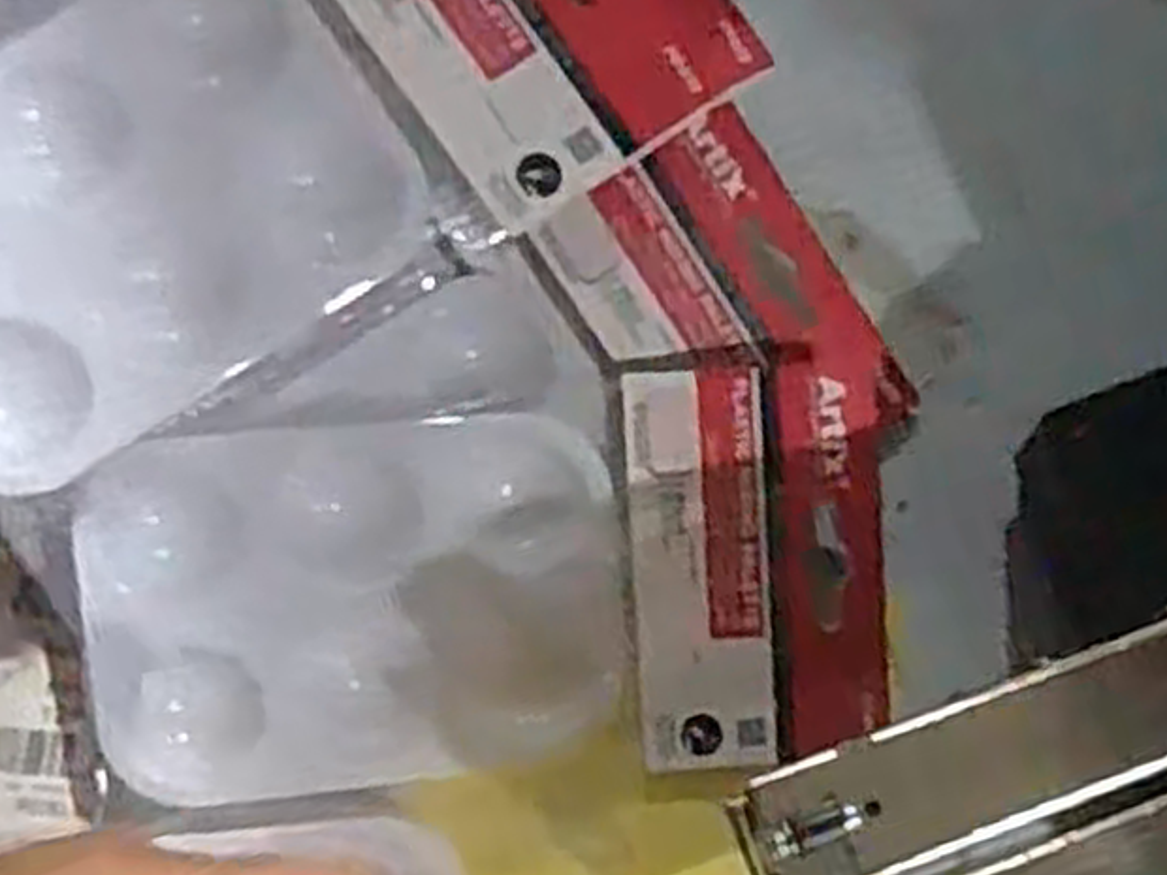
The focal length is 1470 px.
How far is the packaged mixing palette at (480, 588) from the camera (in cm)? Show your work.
Endpoints: (75, 639), (881, 567)
Actual span ≈ 19.7 cm
Span in pixels = √((881 - 75)² + (639 - 567)²) = 809 px
Distance = focal length × actual span / span in pixels = 1470 × 19.7 / 809 = 35.8 cm
